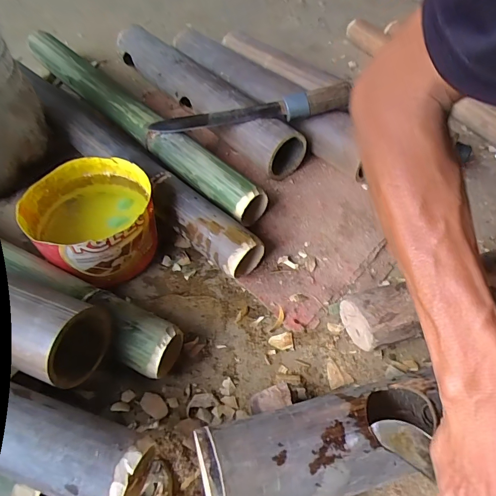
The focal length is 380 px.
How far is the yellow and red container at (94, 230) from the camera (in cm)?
50.4
